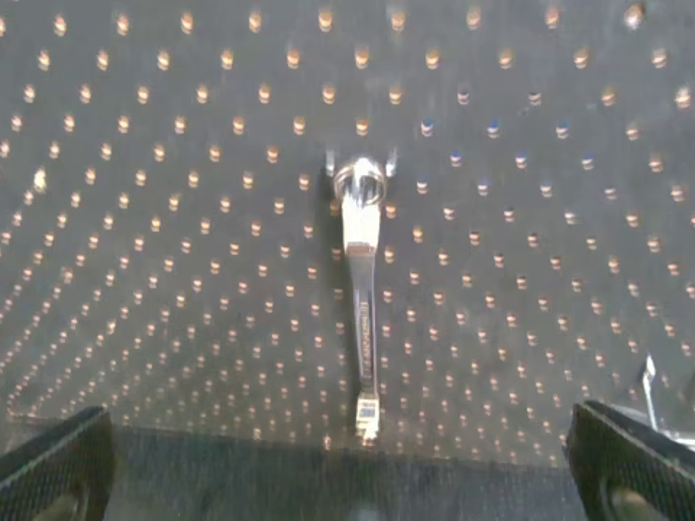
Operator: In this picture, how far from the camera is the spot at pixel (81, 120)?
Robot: 20.0cm.
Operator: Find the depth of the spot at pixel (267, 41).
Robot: 17.2cm.
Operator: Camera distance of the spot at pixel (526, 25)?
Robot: 16.1cm.
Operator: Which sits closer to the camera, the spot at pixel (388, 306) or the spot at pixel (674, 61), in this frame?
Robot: The spot at pixel (674, 61).
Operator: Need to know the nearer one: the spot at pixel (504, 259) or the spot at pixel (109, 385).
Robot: The spot at pixel (504, 259).
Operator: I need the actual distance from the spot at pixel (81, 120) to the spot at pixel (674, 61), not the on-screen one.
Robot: 23.1cm.
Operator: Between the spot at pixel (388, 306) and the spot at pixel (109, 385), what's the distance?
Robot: 21.7cm.
